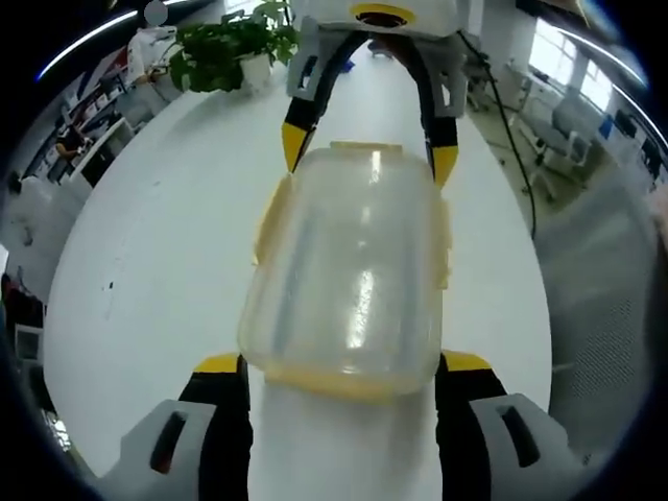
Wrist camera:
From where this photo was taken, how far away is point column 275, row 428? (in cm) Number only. 13.2
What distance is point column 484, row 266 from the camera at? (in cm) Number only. 19.4
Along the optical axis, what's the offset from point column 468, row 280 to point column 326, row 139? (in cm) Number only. 11.7
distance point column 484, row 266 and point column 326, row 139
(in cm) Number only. 27.5
